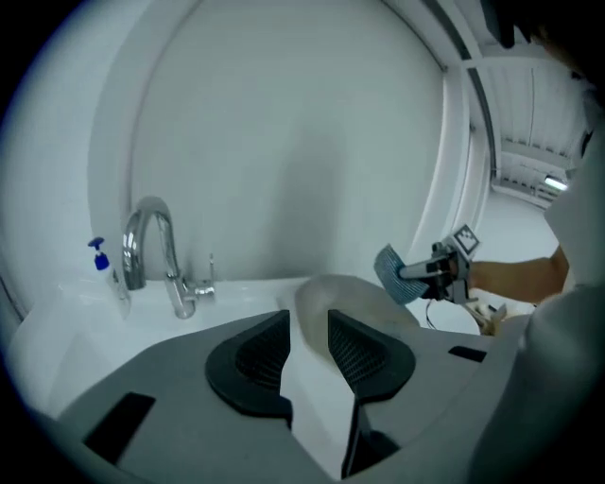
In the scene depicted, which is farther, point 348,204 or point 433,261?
point 348,204

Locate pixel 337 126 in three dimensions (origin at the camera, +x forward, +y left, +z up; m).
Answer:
(0.404, -0.109, 0.395)

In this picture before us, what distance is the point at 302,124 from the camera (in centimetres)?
36.4

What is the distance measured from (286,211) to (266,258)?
175mm

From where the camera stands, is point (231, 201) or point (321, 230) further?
point (321, 230)

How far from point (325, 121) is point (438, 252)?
0.494m

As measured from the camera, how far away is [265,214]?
0.423 meters

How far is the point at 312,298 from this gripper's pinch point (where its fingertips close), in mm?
266

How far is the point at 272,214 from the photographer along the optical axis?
1.420 ft

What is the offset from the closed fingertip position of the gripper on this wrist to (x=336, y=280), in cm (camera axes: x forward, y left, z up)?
(30.6, -8.5, -6.3)

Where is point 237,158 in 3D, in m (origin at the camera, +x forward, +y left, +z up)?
(0.336, 0.183, 0.228)

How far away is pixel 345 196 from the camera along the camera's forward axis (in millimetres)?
519

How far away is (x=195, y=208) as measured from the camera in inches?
13.14

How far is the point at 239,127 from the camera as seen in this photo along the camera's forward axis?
304mm

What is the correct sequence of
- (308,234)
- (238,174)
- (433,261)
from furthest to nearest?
(308,234), (238,174), (433,261)

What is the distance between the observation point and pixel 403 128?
50.9cm

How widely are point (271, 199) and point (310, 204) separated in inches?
5.22

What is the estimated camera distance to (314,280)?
0.375 meters

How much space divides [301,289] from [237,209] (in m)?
0.283

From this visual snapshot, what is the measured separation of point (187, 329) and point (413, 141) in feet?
3.799

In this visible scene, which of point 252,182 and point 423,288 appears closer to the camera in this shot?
point 423,288

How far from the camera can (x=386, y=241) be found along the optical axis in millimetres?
730

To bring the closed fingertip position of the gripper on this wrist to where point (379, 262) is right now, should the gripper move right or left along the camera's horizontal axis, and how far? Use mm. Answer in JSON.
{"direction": "right", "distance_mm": 155}

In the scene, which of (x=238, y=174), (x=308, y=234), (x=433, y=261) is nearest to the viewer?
(x=433, y=261)

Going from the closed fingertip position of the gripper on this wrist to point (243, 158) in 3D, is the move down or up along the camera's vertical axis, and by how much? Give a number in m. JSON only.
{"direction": "up", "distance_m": 0.283}

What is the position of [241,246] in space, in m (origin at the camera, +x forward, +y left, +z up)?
(0.426, 0.199, -0.014)

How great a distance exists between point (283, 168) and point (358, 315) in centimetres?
49.3
